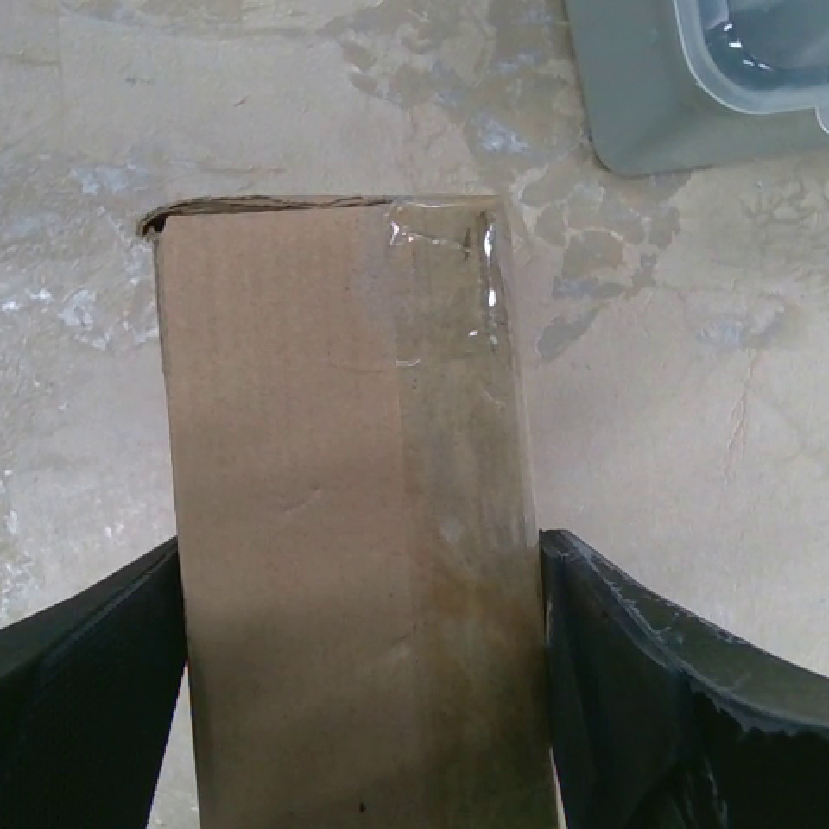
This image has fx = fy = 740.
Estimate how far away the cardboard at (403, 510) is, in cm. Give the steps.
True size: about 5.8 cm
Edges: (181, 531), (528, 499)
Size in pixels = sqrt((528 - 181)^2 + (531 - 499)^2) = 348 px
Distance from the camera = focal length * true size / size in pixels = 740 * 5.8 / 348 = 12.3 cm
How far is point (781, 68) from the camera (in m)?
0.213
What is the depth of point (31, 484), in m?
0.287
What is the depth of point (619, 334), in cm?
32.6
